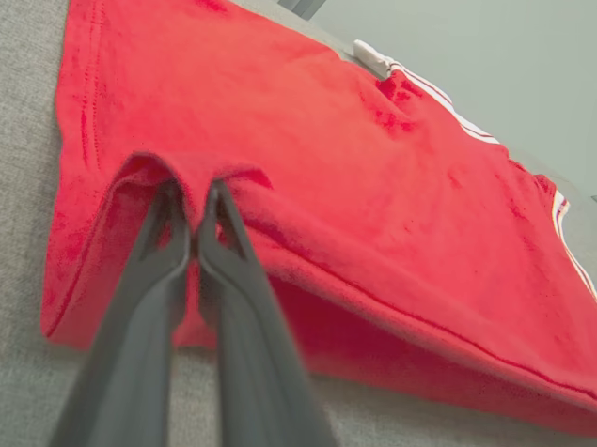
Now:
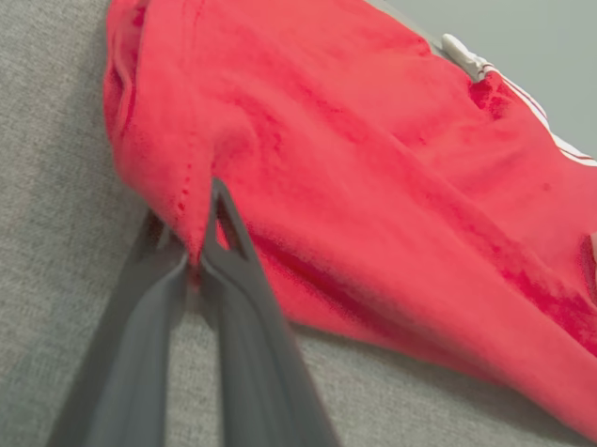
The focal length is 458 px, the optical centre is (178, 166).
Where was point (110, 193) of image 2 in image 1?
[44, 193]
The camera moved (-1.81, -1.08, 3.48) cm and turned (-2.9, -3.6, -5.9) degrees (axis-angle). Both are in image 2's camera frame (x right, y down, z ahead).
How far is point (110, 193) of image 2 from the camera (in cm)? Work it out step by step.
Match in image 1: (44, 193)
Lens distortion: small
Corrected for the turn = (44, 193) rotated by (2.9, 3.6, 5.9) degrees = (74, 157)
Shift in x = 74 - 110 = -36 px
Pixels from centre = 74 - 178 = -104 px
Depth = (focal length * move right - pixels from centre * move ahead) / shift = (458 * (-1.81) - (-104) * 3.48) / (-36) = (-828.98 - (-361.92)) / (-36) = -467.06 / (-36) = 13.0 cm
